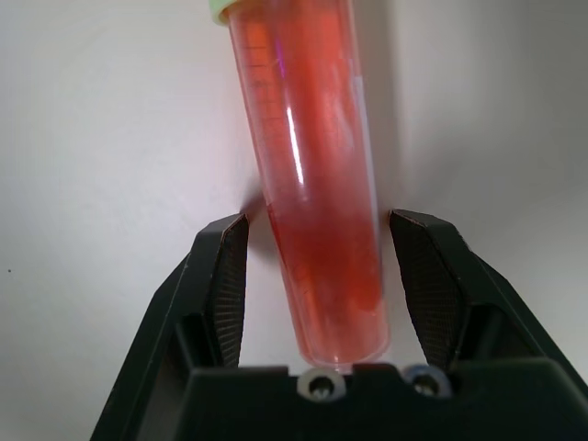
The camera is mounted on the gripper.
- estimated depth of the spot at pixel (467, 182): 9.8 centimeters.
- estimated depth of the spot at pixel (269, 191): 9.6 centimeters.
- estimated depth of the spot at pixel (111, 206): 10.3 centimeters.
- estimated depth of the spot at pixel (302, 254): 9.7 centimeters.
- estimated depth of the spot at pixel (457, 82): 9.3 centimeters.
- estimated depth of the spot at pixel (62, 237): 10.5 centimeters.
